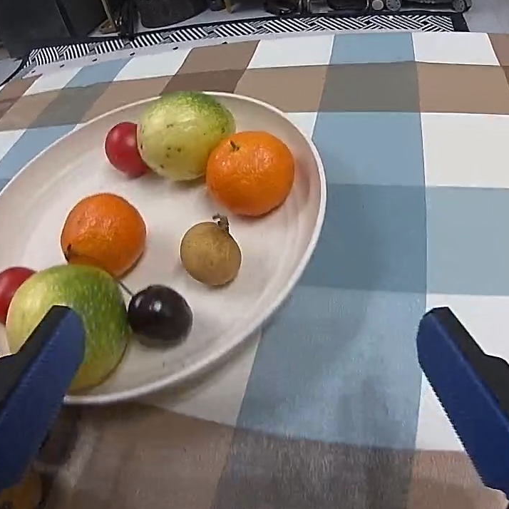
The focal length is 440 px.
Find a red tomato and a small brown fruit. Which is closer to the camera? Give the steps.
Red tomato: pixel (122, 150), depth ≈ 24.3 cm
Small brown fruit: pixel (209, 254), depth ≈ 17.3 cm
Compare the depths: 17.3 < 24.3
Answer: small brown fruit
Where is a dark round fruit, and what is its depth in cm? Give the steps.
Location: (157, 311)
Edges: (127, 315), (192, 315)
Span in the image = 192 − 127 = 65 px
Actual span ≈ 2.5 cm
Depth = focal length × actual span ÷ span in the image = 440 × 2.5 ÷ 65 = 16.9 cm
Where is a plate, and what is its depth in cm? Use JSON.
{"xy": [18, 231], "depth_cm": 23.8}
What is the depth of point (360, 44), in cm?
32.6
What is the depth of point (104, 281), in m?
0.158
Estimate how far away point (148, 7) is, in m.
1.668
